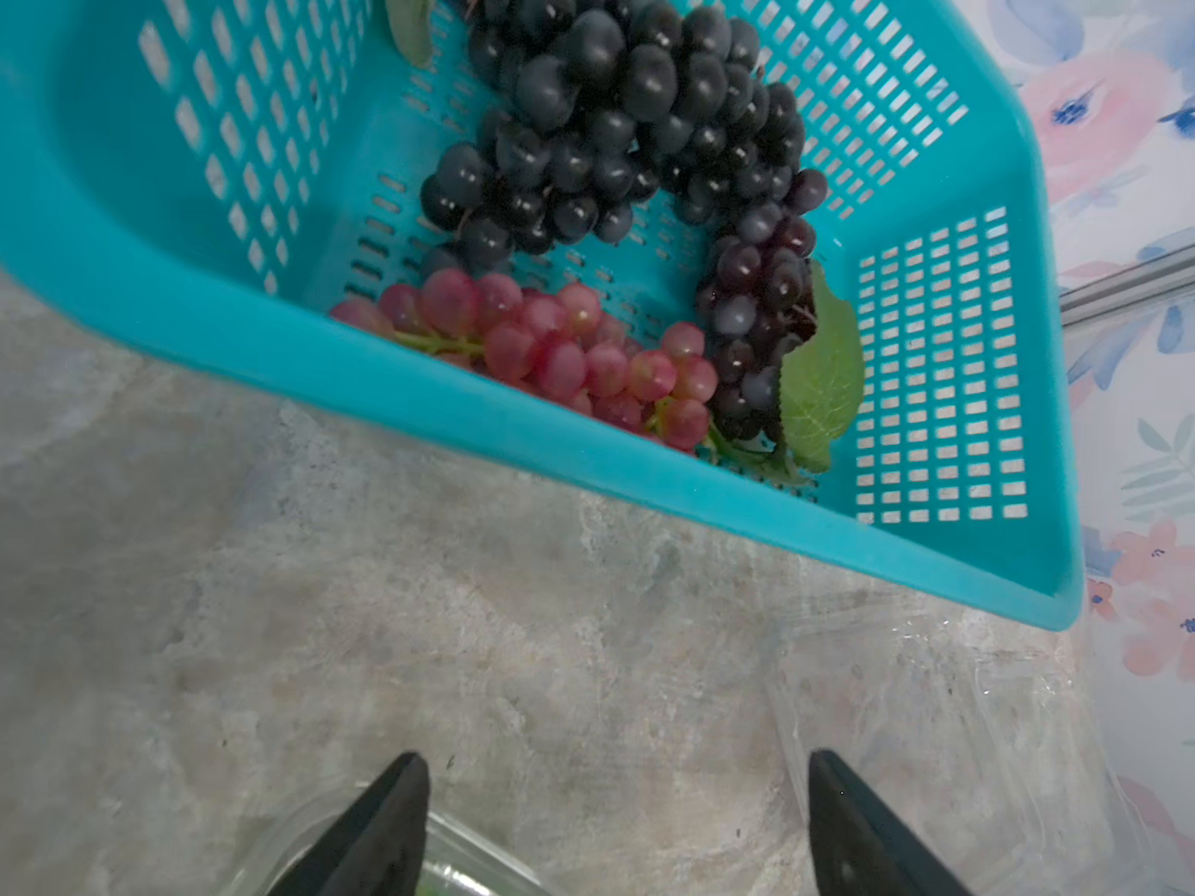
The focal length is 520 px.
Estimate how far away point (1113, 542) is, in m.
0.542
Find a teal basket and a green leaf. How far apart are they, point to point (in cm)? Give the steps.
Teal basket: pixel (183, 157), depth ≈ 10.2 cm
Green leaf: pixel (821, 386), depth ≈ 21.3 cm
Difference in the image plane ≈ 16.8 cm
Depth difference = 21.3 - 10.2 = 11.1 cm
Total distance = √(difference in the image plane² + depth difference²) = √(16.8² + 11.1²) = 20.1 cm
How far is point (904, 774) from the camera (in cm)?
31.0
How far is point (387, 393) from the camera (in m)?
0.084
